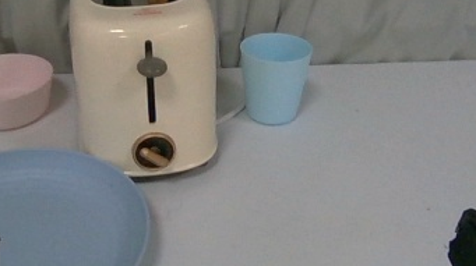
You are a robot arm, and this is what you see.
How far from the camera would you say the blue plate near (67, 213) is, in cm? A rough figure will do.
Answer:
49 cm
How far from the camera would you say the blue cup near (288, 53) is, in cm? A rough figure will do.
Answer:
63 cm
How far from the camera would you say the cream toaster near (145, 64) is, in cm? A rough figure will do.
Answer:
45 cm
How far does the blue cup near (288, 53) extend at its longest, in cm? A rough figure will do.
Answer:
10 cm
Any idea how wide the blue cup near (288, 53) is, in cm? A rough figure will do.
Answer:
6 cm
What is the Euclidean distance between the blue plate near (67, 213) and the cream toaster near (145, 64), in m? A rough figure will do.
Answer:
0.15 m
